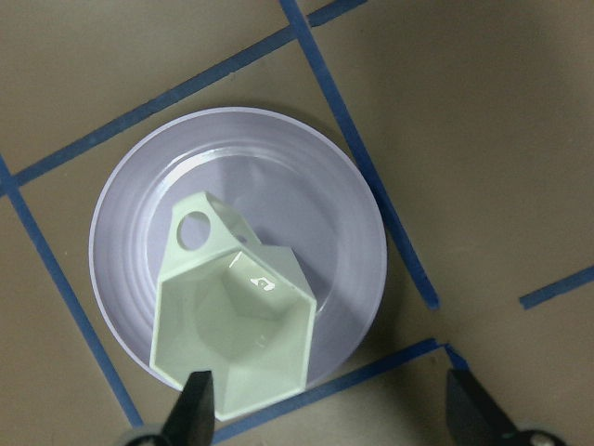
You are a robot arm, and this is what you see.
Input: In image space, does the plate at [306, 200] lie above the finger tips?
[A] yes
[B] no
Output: A
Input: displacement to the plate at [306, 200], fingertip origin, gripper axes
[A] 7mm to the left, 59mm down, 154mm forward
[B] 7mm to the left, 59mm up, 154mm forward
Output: B
